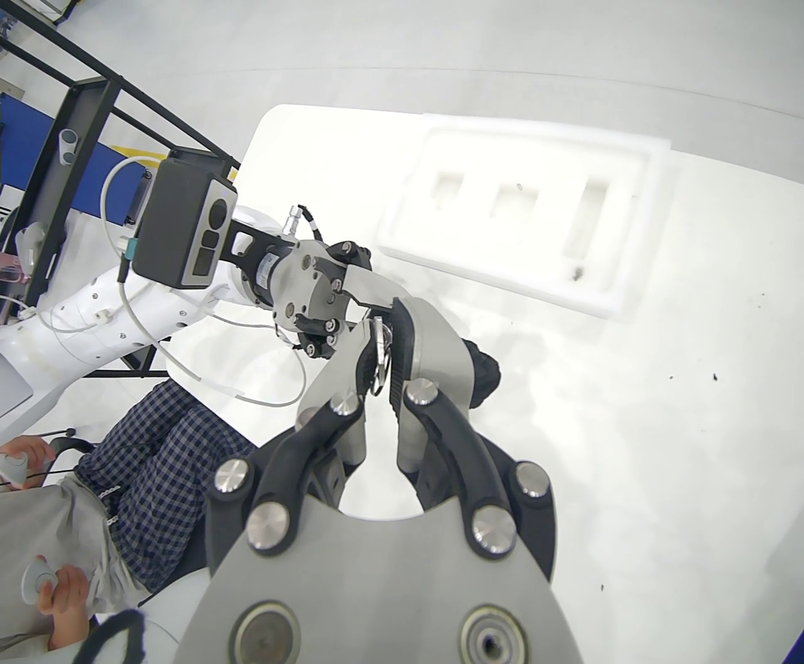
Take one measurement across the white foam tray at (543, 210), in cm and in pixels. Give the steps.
Physical size ≈ 29.9 cm
Edges: (412, 164), (643, 231)
Size in pixels = √((643 − 412)² + (231 − 164)²) = 241 px
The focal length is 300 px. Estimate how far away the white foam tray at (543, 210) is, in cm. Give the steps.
Depth = focal length × physical size / size in pixels = 300 × 29.9 / 241 = 37.2 cm
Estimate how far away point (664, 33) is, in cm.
86.7
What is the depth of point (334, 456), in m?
0.08
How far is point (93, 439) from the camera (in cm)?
151.0
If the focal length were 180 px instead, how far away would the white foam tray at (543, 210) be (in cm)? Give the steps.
Depth = focal length × physical size / size in pixels = 180 × 29.9 / 241 = 22.3 cm
